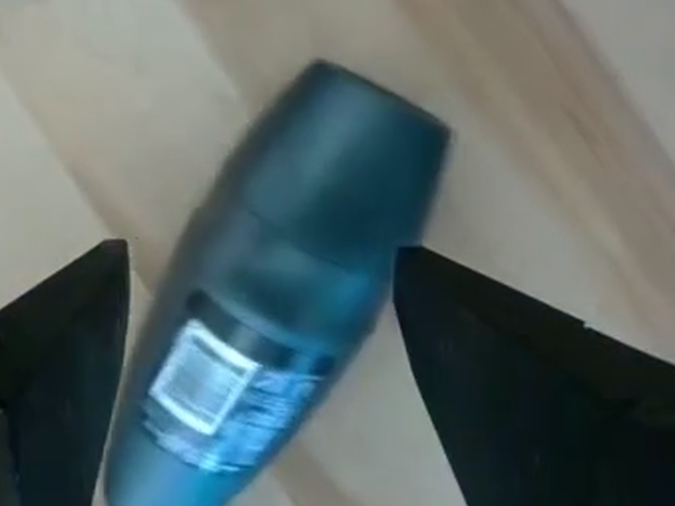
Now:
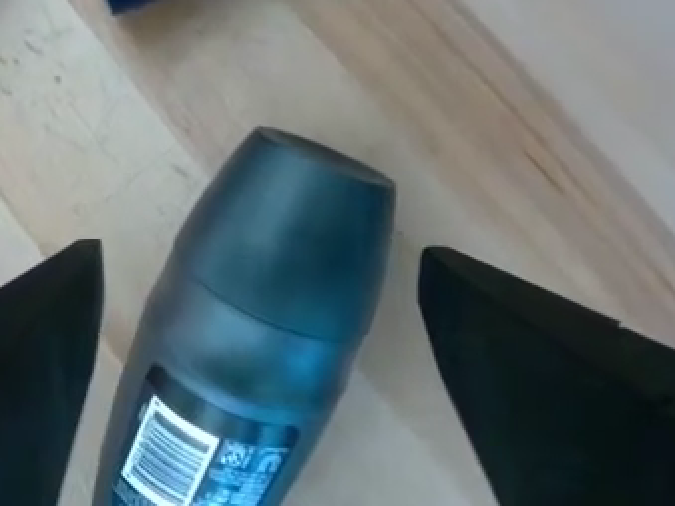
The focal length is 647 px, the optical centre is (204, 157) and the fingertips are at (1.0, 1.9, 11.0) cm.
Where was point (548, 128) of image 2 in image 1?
[586, 76]
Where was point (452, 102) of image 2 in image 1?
[499, 46]
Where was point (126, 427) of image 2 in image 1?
[158, 348]
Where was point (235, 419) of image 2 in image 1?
[273, 345]
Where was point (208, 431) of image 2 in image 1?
[245, 355]
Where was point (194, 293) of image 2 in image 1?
[241, 221]
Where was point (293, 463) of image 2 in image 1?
[323, 390]
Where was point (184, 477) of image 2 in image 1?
[216, 397]
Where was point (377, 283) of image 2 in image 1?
[423, 223]
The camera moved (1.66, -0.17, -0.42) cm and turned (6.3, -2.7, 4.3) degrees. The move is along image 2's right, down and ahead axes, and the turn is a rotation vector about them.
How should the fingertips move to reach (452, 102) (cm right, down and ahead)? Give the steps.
Match in image 1: (499, 46)
Lens distortion: small
With the camera's turn undone = (499, 46) rotated by (-6.3, 2.7, -4.3) degrees = (525, 93)
Disparity in x = 525 - 452 = 73 px
Pixels from centre = 525 - 204 = 321 px
Depth = (focal length × move right - pixels from centre × move ahead) / disparity = (647 × 1.66 - 321 × (-0.42)) / 73 = (1074.02 - (-134.82)) / 73 = 1208.84 / 73 = 16.6 cm
Right of the camera = (x - centre x) × depth / focal length = (452 - 204) × 16.6 / 647 = 6.4 cm
Down from the camera = (y - centre y) × depth / focal length = (102 - 157) × 16.6 / 647 = -1.4 cm
From the fingertips = (right, down, depth) - fingertips = (6.4, -1.4, 16.6) - (1.0, 1.9, 11.0) = (5.4, -3.3, 5.6) cm
Between the fingers? no
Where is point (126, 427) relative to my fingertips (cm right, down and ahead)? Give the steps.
Match in image 1: (158, 348)
Lens distortion: small
With the camera's turn undone = (158, 348) rotated by (-6.3, 2.7, -4.3) degrees = (205, 430)
Disparity in x = 205 - 126 = 79 px
Pixels from centre = 205 - 204 = 1 px
Depth = (focal length × move right - pixels from centre × move ahead) / disparity = (647 × 1.66 - 1 × (-0.42)) / 79 = (1074.02 - (-0.42)) / 79 = 1074.44 / 79 = 13.6 cm
Right of the camera = (x - centre x) × depth / focal length = (126 - 204) × 13.6 / 647 = -1.6 cm
Down from the camera = (y - centre y) × depth / focal length = (427 - 157) × 13.6 / 647 = 5.7 cm
From the fingertips = (right, down, depth) - fingertips = (-1.6, 5.7, 13.6) - (1.0, 1.9, 11.0) = (-2.6, 3.8, 2.6) cm
Between the fingers? no
